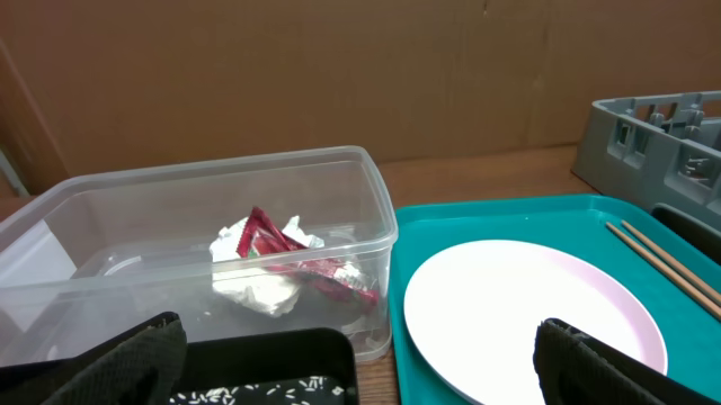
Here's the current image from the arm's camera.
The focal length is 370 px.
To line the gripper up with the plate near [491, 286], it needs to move 120 millimetres to the right.
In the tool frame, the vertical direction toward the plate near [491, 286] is down.
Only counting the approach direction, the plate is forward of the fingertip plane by 197 millimetres.
